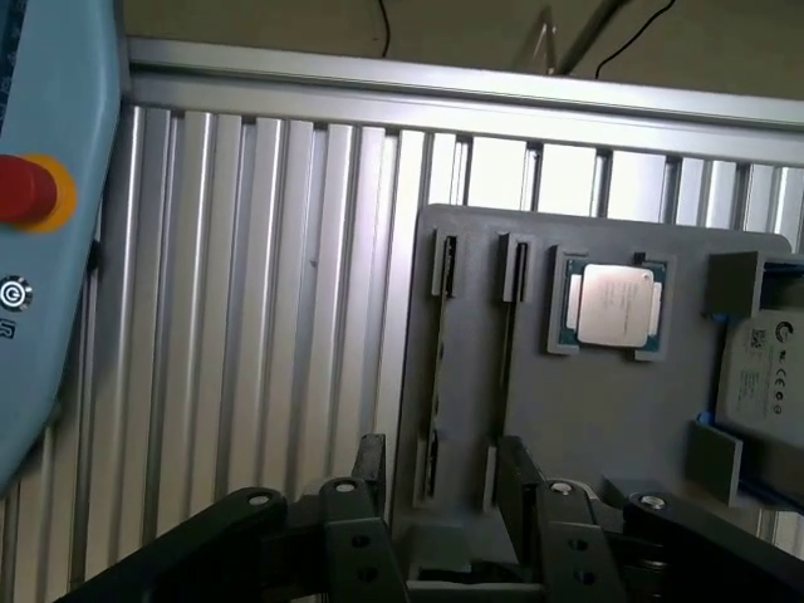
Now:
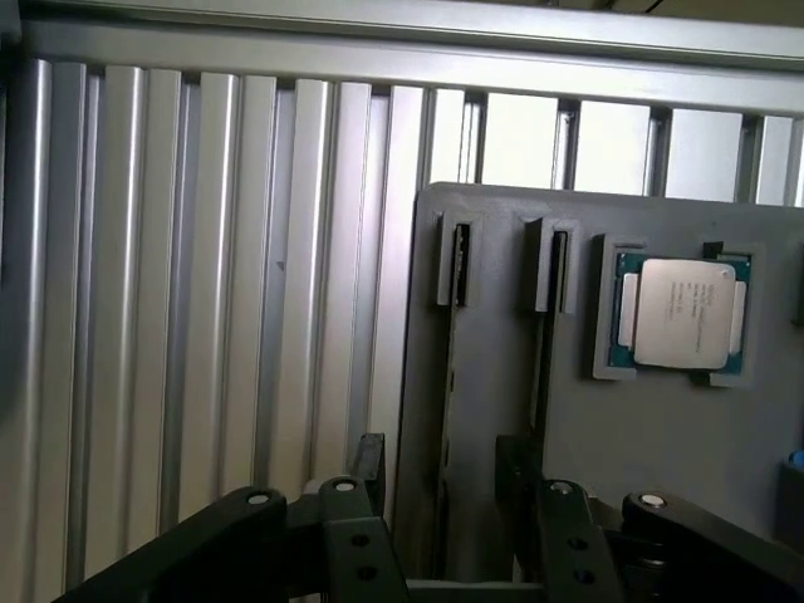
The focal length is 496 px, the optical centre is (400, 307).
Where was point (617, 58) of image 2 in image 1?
[572, 111]
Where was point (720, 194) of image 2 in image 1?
[649, 215]
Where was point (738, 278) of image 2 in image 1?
[655, 279]
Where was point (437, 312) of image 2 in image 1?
[432, 300]
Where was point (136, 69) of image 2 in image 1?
[207, 114]
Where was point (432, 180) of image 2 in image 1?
[430, 202]
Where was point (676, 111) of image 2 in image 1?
[615, 152]
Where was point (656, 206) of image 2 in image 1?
[597, 225]
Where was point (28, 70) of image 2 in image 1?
[127, 115]
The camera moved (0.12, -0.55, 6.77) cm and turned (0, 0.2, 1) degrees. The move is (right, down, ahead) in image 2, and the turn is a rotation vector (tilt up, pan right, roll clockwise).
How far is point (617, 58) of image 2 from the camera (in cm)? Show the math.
Match in image 1: (572, 111)
Lens distortion: small
Without the rotation = (572, 111) rotated by (0, -0.2, -1) degrees = (567, 108)
Shift in x = 567 - 617 = -50 px
Pixels from centre = 567 - 400 = 167 px
Depth = (focal length · move right - pixels from centre · move ahead) / shift = (496 · 0.12 - 167 · 6.77) / (-50) = (59.52 - 1130.59) / (-50) = -1071.07 / (-50) = 21.4 cm
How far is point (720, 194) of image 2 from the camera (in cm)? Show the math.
Match in image 1: (649, 215)
Lens distortion: small
Without the rotation = (649, 215) rotated by (0, -0.2, -1) degrees = (645, 211)
Shift in x = 645 - 720 = -75 px
Pixels from centre = 645 - 400 = 245 px
Depth = (focal length · move right - pixels from centre · move ahead) / shift = (496 · 0.12 - 245 · 6.77) / (-75) = (59.52 - 1658.65) / (-75) = -1599.13 / (-75) = 21.3 cm
